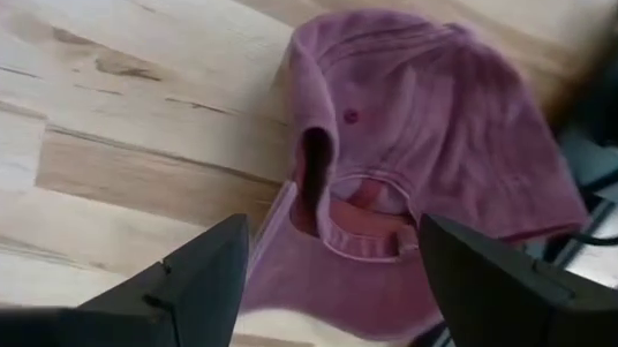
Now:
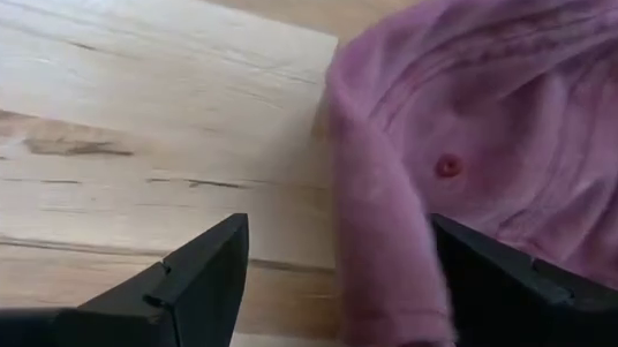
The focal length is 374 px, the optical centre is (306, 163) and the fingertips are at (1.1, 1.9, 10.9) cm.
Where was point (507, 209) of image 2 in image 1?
[383, 144]
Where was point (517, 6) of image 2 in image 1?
[385, 23]
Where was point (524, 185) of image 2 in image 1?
[392, 129]
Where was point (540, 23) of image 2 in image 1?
[396, 35]
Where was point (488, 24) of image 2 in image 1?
[371, 31]
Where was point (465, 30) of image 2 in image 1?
[360, 33]
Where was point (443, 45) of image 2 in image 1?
[349, 39]
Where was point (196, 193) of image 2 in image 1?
[196, 113]
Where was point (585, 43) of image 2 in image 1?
[420, 49]
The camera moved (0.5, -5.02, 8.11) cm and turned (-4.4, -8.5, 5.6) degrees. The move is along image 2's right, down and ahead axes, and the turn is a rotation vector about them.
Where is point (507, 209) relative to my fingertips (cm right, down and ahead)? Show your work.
In image 1: (383, 144)
Lens distortion: small
With the camera's turn undone = (383, 144) rotated by (4.4, 8.5, -5.6) degrees = (440, 103)
Parallax in y = 103 - 209 = -106 px
Pixels from centre = 103 - 163 = -60 px
Depth = (focal length × move down - pixels from centre × move ahead) / parallax = (374 × (-5.02) - (-60) × 8.11) / (-106) = (-1877.48 - (-486.6)) / (-106) = -1390.88 / (-106) = 13.1 cm
Right of the camera = (x - centre x) × depth / focal length = (507 - 306) × 13.1 / 374 = 7.0 cm
Down from the camera = (y - centre y) × depth / focal length = (209 - 163) × 13.1 / 374 = 1.6 cm
Offset = (right, down, depth) - fingertips = (7.0, 1.6, 13.1) - (1.1, 1.9, 10.9) = (5.9, -0.3, 2.2) cm
If I closed now, would that point be between the fingertips? no
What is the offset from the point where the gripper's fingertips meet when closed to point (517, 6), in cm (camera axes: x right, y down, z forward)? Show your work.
In image 1: (385, 23)
Lens distortion: small
With the camera's turn undone = (385, 23) rotated by (4.4, 8.5, -5.6) degrees = (432, -28)
Parallax in x = 432 - 517 = -85 px
Pixels from centre = 432 - 306 = 126 px
Depth = (focal length × move right - pixels from centre × move ahead) / parallax = (374 × 0.5 - 126 × 8.11) / (-85) = (187 - 1021.86) / (-85) = -834.86 / (-85) = 9.8 cm
Right of the camera = (x - centre x) × depth / focal length = (517 - 306) × 9.8 / 374 = 5.5 cm
Down from the camera = (y - centre y) × depth / focal length = (6 - 163) × 9.8 / 374 = -4.1 cm
Offset = (right, down, depth) - fingertips = (5.5, -4.1, 9.8) - (1.1, 1.9, 10.9) = (4.4, -6.0, -1.1) cm
If I closed now, would that point be between the fingertips? no
